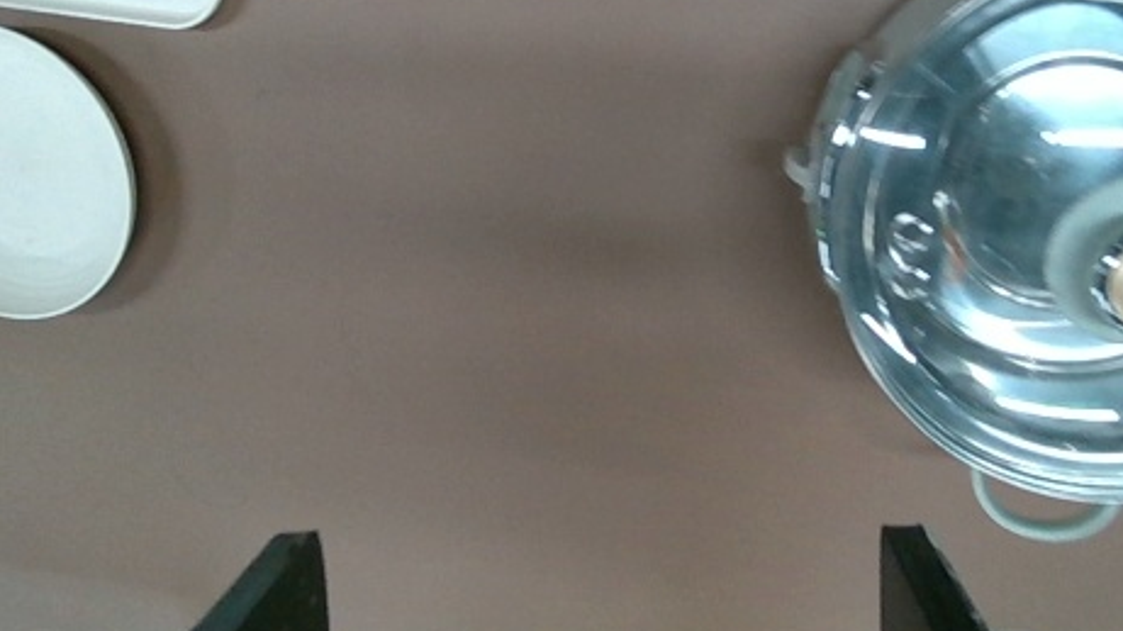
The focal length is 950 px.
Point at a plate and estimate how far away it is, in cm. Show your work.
Location: (1, 169)
Opposite edges: (8, 30), (8, 317)
Apparent size = 317 − 30 = 287 px
True size ≈ 19.6 cm
Distance = focal length × true size ÷ apparent size = 950 × 19.6 ÷ 287 = 64.9 cm
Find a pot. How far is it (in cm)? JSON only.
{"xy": [1099, 259], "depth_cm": 35.1}
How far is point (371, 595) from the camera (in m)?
0.669
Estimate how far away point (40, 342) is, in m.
0.669
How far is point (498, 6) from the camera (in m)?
0.548
